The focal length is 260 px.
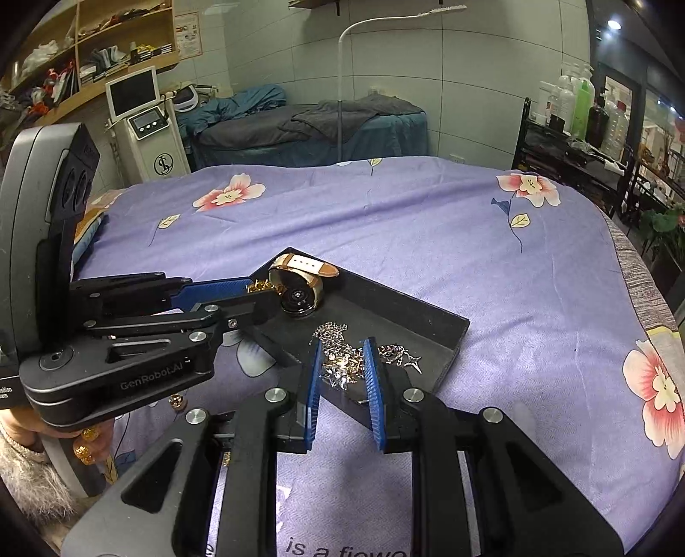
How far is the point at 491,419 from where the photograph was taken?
0.061 m

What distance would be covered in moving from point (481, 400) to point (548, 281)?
0.551 feet

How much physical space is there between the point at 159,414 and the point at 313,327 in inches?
7.11

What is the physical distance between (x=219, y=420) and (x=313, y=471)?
0.391 ft

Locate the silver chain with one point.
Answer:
(343, 364)

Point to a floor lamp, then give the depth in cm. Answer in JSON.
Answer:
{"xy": [341, 86], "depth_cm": 132.8}

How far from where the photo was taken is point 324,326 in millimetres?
242

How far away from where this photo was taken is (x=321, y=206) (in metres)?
0.371

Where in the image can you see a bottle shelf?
[564, 144]

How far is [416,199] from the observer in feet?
1.168

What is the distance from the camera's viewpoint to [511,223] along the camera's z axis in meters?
0.311

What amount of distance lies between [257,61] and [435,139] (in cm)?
179.4

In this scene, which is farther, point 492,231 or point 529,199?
point 529,199

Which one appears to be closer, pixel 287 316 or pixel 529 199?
pixel 287 316

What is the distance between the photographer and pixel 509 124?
89.9cm

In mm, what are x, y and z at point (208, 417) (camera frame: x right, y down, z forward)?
(-40, 42, 64)

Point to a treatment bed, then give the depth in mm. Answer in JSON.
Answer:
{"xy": [308, 129], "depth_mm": 861}

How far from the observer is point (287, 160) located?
39.97 inches

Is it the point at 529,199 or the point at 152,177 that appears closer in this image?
the point at 529,199

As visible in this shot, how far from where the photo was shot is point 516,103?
80.3cm

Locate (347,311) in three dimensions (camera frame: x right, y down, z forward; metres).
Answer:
(0.005, 0.033, 0.250)
